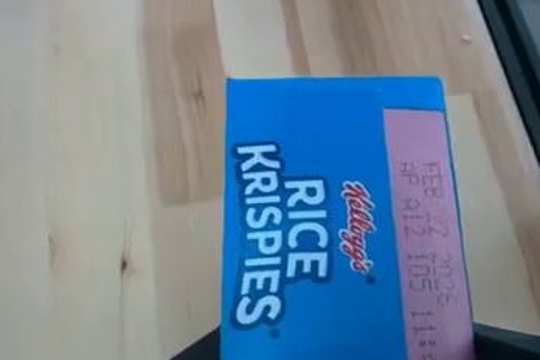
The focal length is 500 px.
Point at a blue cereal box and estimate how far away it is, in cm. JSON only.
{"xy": [348, 267], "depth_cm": 8.7}
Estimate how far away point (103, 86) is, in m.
0.255
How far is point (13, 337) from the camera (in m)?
0.213
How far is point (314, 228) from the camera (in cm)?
8.9
